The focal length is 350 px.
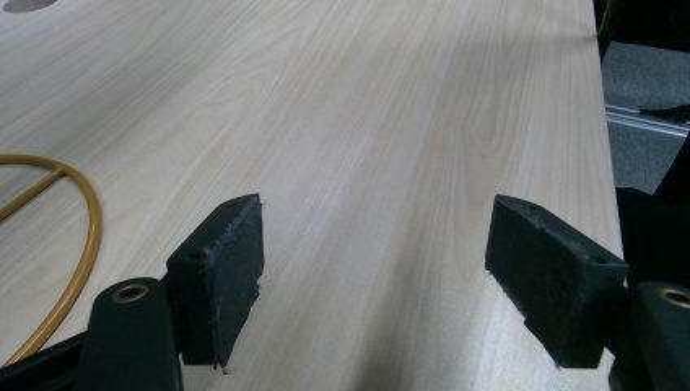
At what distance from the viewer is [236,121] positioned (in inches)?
9.13

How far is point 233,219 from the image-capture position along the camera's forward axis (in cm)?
8.5

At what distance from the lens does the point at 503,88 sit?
247 millimetres

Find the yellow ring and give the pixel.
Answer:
(80, 245)

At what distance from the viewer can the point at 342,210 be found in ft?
0.611

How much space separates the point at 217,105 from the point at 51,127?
0.357 ft

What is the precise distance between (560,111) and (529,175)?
66mm

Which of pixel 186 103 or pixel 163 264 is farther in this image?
pixel 186 103

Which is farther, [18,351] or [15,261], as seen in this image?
[15,261]

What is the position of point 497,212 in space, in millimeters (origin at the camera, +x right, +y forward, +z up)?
(43, 99, -5)

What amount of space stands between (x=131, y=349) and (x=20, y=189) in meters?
0.212

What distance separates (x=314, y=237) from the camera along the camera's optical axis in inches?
6.97

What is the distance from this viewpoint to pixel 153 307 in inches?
2.46

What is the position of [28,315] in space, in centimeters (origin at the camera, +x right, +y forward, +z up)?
(-14.0, 15.5, -5.3)

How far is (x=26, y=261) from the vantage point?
171 mm

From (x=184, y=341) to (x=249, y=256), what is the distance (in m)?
0.025

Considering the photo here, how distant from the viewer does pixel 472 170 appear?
0.202 meters

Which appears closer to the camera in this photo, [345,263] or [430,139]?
[345,263]
